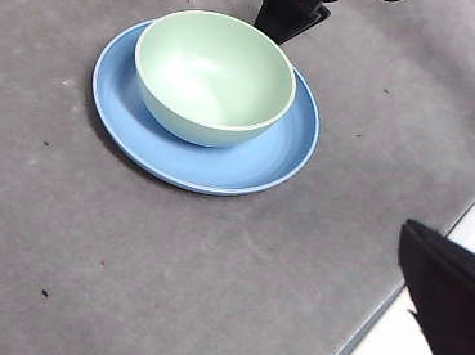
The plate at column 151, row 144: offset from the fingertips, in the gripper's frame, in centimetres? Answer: 3.0 left, 12.9 down, 32.7 forward
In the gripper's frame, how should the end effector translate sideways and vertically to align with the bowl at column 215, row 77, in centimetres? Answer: 2.6 right, 10.0 down
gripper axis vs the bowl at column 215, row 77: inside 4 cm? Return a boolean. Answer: false
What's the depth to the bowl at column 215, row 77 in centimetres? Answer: 54.5
